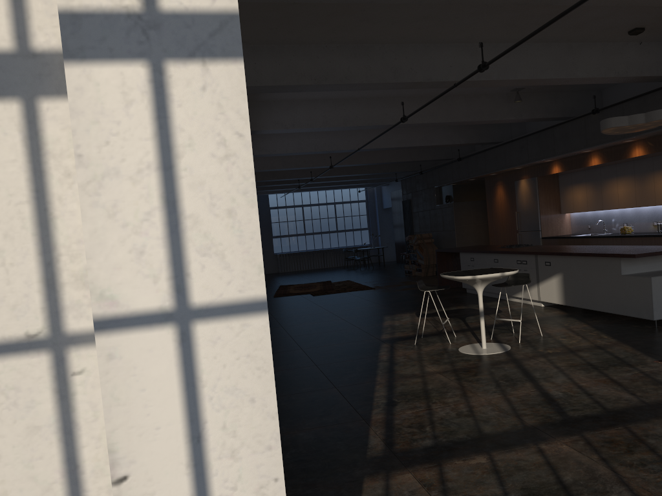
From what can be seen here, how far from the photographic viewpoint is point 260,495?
144cm

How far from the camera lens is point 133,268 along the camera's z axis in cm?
135

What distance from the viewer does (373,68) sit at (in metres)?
7.43

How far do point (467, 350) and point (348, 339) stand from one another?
6.69ft

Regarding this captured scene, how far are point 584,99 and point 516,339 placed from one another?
649 cm

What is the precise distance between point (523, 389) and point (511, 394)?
0.62 feet

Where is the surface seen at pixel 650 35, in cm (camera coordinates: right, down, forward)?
(418, -320, 813)

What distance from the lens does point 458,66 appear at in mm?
7724

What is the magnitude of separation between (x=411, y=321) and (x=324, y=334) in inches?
58.3

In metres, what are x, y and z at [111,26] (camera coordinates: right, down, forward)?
(-0.56, -0.54, 1.32)

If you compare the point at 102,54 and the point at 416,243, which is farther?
the point at 416,243

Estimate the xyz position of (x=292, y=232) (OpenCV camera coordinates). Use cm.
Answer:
(-289, -130, 2631)

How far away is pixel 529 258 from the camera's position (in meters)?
9.91

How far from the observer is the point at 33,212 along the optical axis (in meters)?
1.41

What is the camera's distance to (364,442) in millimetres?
4267

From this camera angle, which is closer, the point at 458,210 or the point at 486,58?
the point at 486,58

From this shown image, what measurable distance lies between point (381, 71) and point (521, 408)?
472 cm

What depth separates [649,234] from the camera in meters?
10.3

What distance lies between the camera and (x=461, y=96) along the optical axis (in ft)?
35.7

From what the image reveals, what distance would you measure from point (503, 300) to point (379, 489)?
793 centimetres

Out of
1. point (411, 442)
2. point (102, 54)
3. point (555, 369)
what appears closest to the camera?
point (102, 54)

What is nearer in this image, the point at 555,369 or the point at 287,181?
the point at 555,369

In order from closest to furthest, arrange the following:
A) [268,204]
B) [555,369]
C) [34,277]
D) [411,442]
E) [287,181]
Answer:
[34,277], [411,442], [555,369], [287,181], [268,204]
